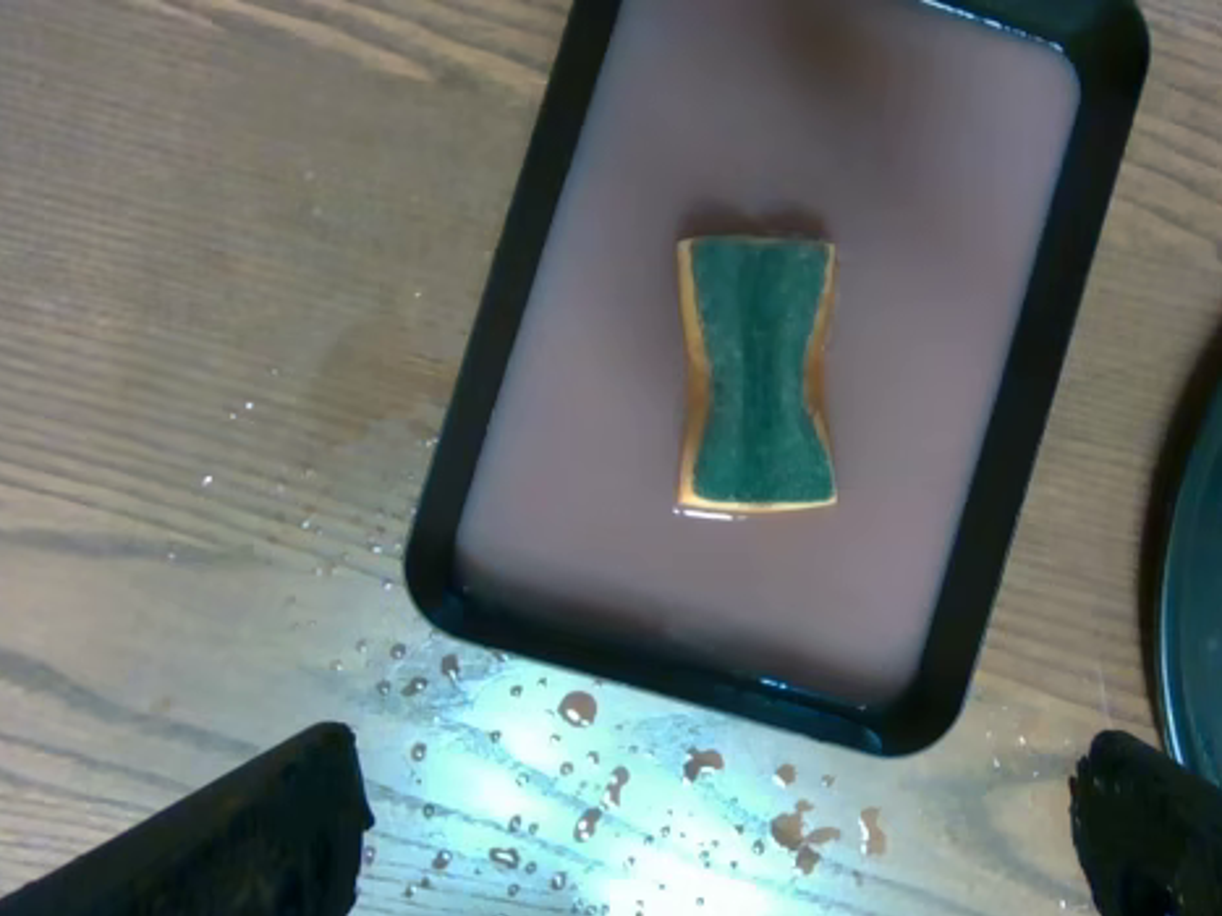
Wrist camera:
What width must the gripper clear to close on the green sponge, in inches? 1.8
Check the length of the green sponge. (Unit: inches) 3.6
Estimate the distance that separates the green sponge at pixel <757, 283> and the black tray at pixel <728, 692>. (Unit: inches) 5.7
